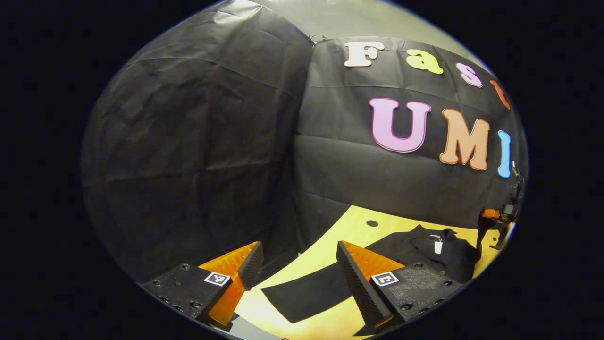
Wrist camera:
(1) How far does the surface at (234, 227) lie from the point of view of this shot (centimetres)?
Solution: Somewhere near 48.4 cm.
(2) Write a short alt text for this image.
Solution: Wide-angle gripper view of a table in front of a black backdrop with colourful lettering.
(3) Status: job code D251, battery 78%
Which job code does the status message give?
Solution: D251
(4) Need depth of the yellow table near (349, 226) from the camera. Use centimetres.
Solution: The yellow table near (349, 226) sits about 48.4 cm away.
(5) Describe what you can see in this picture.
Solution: A two-fingered gripper with black and orange jaws reaches toward a yellowish table holding dark items, with black sheeting behind it that has colourful letters on it.
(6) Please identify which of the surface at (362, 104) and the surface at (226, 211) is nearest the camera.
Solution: The surface at (226, 211) is closer.
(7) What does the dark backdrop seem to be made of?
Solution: It looks like creased black fabric or sheeting.
